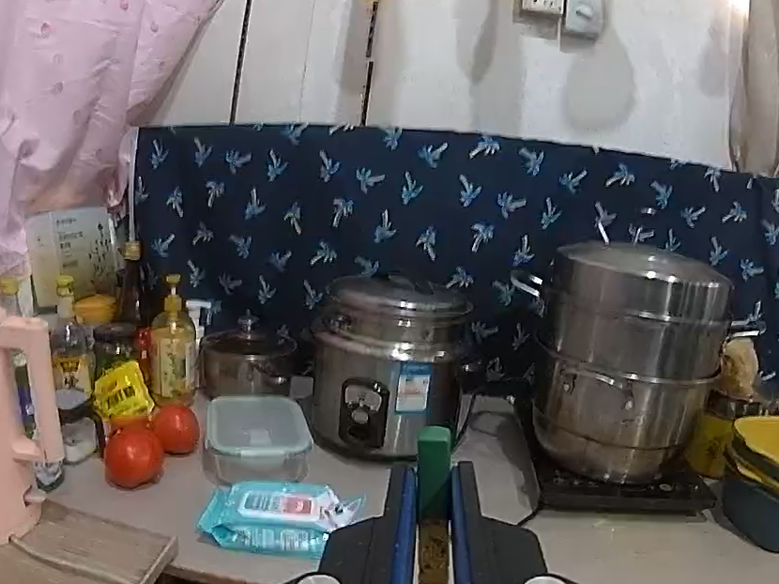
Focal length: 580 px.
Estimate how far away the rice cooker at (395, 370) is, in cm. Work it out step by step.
Actual size ≈ 22.1 cm
Opposite edges: (313, 363), (458, 376)
Size in pixels = √((458 − 313)² + (376 − 363)²) = 146 px
Depth = focal length × actual size / size in pixels = 580 × 22.1 / 146 = 87.8 cm
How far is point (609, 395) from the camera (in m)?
0.751
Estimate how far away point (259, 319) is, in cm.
115.0
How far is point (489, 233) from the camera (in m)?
1.065
